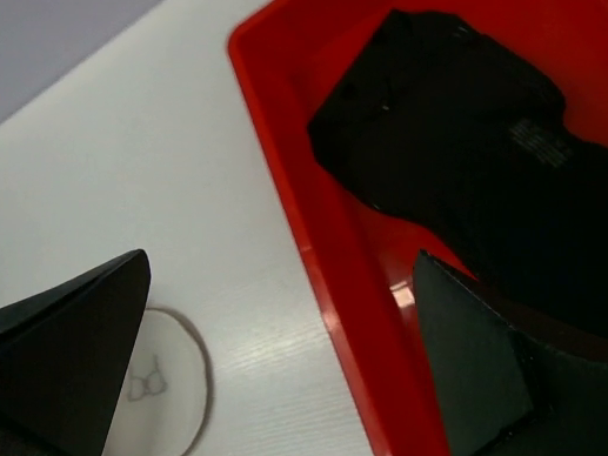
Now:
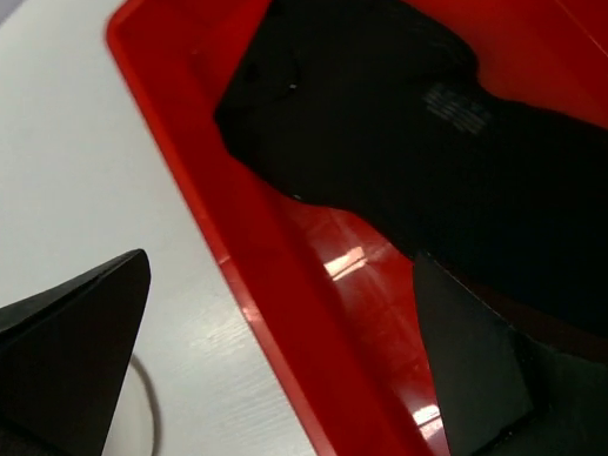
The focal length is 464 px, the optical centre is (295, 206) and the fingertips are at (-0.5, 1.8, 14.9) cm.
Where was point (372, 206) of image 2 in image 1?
[447, 223]
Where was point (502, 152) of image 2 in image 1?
[580, 187]
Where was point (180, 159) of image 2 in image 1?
[280, 158]
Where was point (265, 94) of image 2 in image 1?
[358, 112]
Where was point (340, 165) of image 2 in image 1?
[422, 182]
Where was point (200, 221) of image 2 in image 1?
[290, 215]
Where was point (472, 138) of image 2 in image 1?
[553, 170]
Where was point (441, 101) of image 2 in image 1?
[527, 134]
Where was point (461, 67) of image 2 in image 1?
[548, 106]
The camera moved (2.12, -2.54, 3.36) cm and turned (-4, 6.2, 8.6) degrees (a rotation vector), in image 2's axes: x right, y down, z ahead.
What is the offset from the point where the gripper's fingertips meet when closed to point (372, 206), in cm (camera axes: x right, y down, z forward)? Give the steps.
Same point in image 1: (447, 223)
Lens distortion: small
With the camera's turn undone = (447, 223) rotated by (4, -6.2, -8.6) degrees = (392, 172)
Disparity in y = 172 - 206 = -34 px
Pixels from centre = 172 - 206 = -34 px
Depth = (focal length * move down - pixels from centre * move ahead) / disparity = (464 * (-2.54) - (-34) * 3.36) / (-34) = (-1178.56 - (-114.24)) / (-34) = -1064.32 / (-34) = 31.3 cm
Right of the camera = (x - centre x) * depth / focal length = (372 - 295) * 31.3 / 464 = 5.2 cm
Down from the camera = (y - centre y) * depth / focal length = (206 - 206) * 31.3 / 464 = 0.0 cm
From the fingertips = (right, down, depth) - fingertips = (5.2, 0.0, 31.3) - (-0.5, 1.8, 14.9) = (5.7, -1.8, 16.4) cm
If I closed now, would that point be between the fingertips? no
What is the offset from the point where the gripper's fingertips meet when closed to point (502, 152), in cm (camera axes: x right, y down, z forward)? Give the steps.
Same point in image 1: (580, 187)
Lens distortion: small
With the camera's turn undone = (580, 187) rotated by (4, -6.2, -8.6) degrees = (509, 120)
Disparity in y = 120 - 152 = -32 px
Pixels from centre = 120 - 206 = -86 px
Depth = (focal length * move down - pixels from centre * move ahead) / disparity = (464 * (-2.54) - (-86) * 3.36) / (-32) = (-1178.56 - (-288.96)) / (-32) = -889.6 / (-32) = 27.8 cm
Right of the camera = (x - centre x) * depth / focal length = (502 - 295) * 27.8 / 464 = 12.4 cm
Down from the camera = (y - centre y) * depth / focal length = (152 - 206) * 27.8 / 464 = -3.2 cm
From the fingertips = (right, down, depth) - fingertips = (12.4, -3.2, 27.8) - (-0.5, 1.8, 14.9) = (12.9, -5.0, 12.9) cm
If I closed now, would that point be between the fingertips? no
